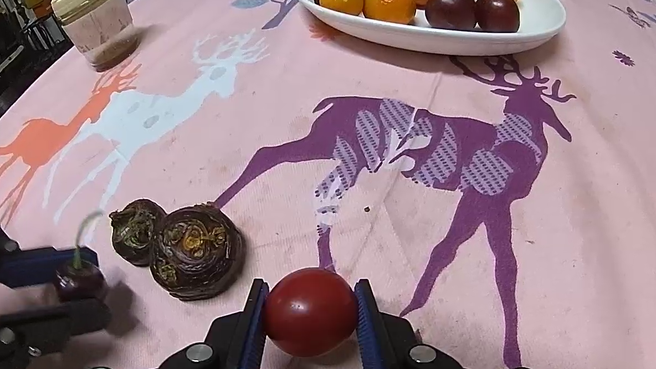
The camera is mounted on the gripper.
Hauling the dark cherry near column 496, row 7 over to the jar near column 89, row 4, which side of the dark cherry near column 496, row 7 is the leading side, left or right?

Left

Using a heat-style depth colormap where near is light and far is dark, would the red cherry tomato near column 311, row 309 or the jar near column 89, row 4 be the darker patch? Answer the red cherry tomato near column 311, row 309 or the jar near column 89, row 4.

The jar

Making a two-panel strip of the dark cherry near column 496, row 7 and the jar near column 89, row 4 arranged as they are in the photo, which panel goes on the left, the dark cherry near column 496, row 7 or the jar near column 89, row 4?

The jar

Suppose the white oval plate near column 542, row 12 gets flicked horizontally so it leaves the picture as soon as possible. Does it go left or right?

Right

